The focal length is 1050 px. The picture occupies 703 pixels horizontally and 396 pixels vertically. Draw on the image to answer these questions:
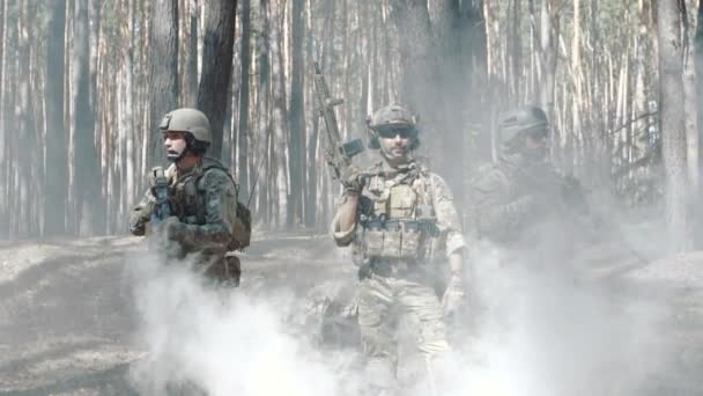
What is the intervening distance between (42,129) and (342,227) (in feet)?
91.5

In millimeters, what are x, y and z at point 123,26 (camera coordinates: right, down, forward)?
(-5565, -4184, 25656)

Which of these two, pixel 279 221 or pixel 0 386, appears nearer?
pixel 0 386

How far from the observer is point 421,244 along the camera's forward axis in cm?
608

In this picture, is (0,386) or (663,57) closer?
(0,386)

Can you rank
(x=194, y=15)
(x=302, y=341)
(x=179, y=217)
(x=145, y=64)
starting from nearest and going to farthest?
(x=179, y=217) < (x=302, y=341) < (x=194, y=15) < (x=145, y=64)

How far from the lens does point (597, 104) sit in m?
27.8

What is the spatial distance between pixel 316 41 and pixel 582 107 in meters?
7.46

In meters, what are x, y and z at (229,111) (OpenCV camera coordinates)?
(-2.17, -1.53, 18.69)

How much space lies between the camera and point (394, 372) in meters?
6.21

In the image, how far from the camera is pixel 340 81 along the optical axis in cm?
3016

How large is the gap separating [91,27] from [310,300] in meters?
19.8

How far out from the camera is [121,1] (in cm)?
2934

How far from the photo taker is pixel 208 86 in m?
10.2

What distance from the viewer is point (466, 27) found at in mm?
11797

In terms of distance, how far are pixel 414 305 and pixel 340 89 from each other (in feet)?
81.2

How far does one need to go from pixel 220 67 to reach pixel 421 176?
4551 mm

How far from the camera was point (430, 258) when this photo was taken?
239 inches

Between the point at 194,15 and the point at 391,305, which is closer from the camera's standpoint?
the point at 391,305

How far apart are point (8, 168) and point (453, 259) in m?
28.6

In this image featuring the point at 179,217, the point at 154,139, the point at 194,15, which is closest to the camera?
the point at 179,217

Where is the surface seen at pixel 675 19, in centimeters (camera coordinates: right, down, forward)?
(323, -178, 1048)

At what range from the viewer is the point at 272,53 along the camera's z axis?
2148cm
